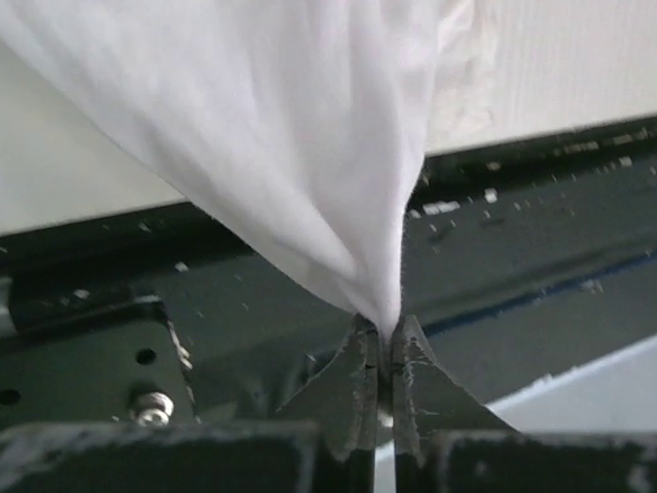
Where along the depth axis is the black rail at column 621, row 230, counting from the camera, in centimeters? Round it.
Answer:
27 cm
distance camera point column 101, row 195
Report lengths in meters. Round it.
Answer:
0.18 m
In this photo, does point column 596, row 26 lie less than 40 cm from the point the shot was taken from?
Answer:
yes
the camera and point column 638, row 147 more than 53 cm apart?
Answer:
no
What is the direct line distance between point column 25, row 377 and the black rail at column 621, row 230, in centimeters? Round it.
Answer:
26 cm
